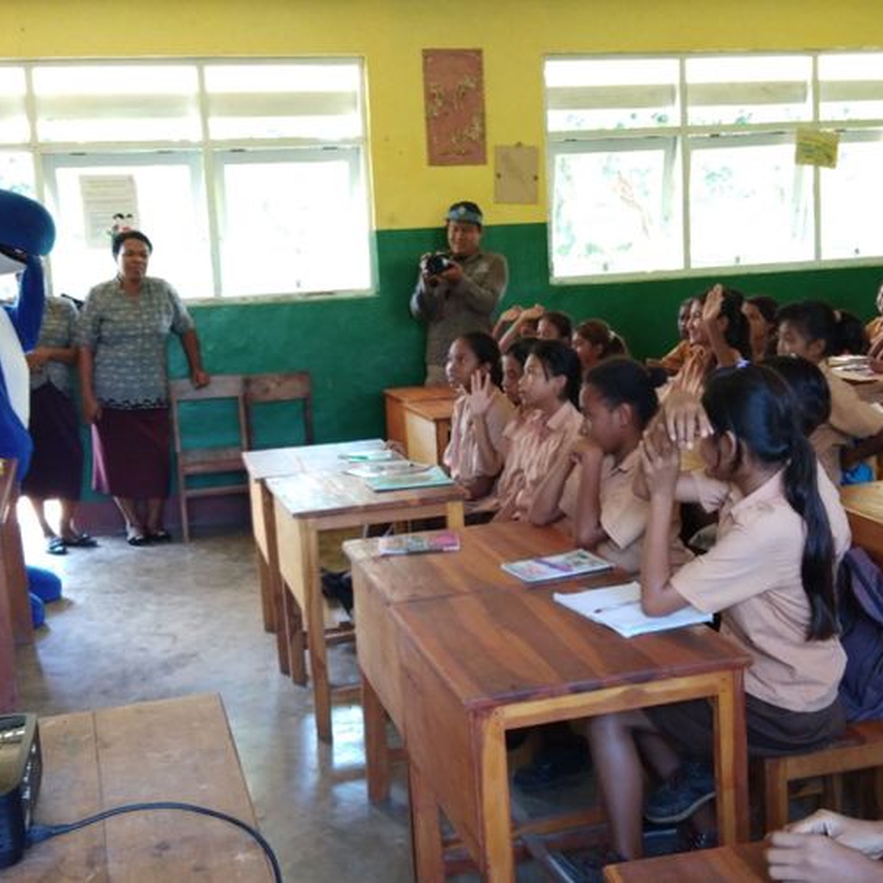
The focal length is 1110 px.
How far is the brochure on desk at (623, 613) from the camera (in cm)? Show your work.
Edge pixels: (554, 594), (712, 619)
Physical size ~ 28.9 cm
Apparent size = sqrt((712 - 554)**2 + (619 - 594)**2) = 160 px
Distance from the camera = focal length * physical size / apparent size = 1110 * 28.9 / 160 = 200.5 cm
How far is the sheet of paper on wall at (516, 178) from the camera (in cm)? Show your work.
Edge pixels: (517, 143), (517, 205)
Physical size ~ 35.2 cm
Apparent size = 205 - 143 = 62 px
Distance from the camera = focal length * physical size / apparent size = 1110 * 35.2 / 62 = 630.2 cm
